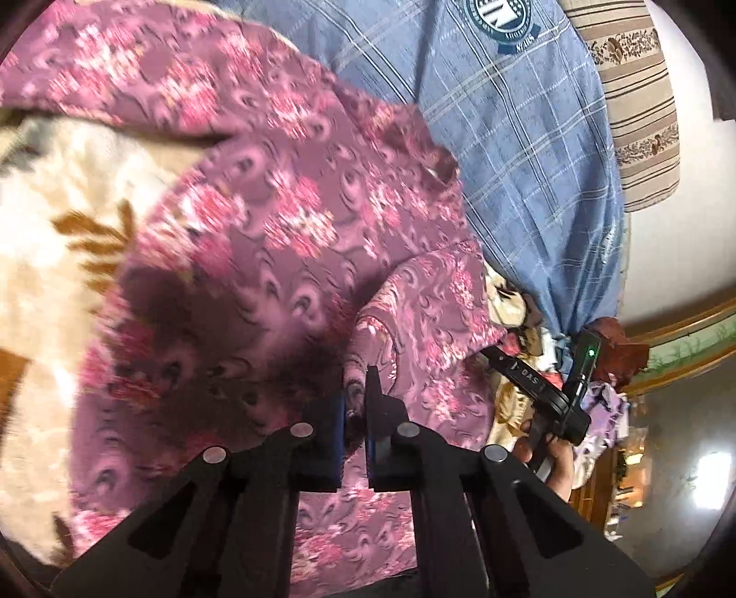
distance camera pixel x=394, y=60
Roughly is fine. Use a full sentence. Seen from the camera, pixel x=394, y=60 lies at a depth of 25 centimeters.
What's the camera depth reading for pixel x=272, y=320? Roughly is fine. Use a full sentence. Pixel x=272, y=320 sits 16 centimeters from the camera.
Say the depth of pixel x=161, y=428. Roughly is fine. Use a full sentence. The range from the camera to pixel x=161, y=428 is 10 centimeters.
Pixel x=454, y=102 farther than pixel x=164, y=387 by? Roughly is fine. Use a full sentence. With pixel x=164, y=387 set to zero depth, pixel x=454, y=102 sits at 19 centimeters.
Can you tell me which is farther away, pixel x=246, y=432 or pixel x=349, y=103? Use a full sentence. Comparing how far pixel x=246, y=432 and pixel x=349, y=103 are from the camera, the farther is pixel x=349, y=103.
Taking depth into account, what's the distance between pixel x=394, y=60 and pixel x=454, y=102? Roughly is fine. Use a full sentence. A straight line from pixel x=394, y=60 to pixel x=454, y=102 would be 10 centimeters long.
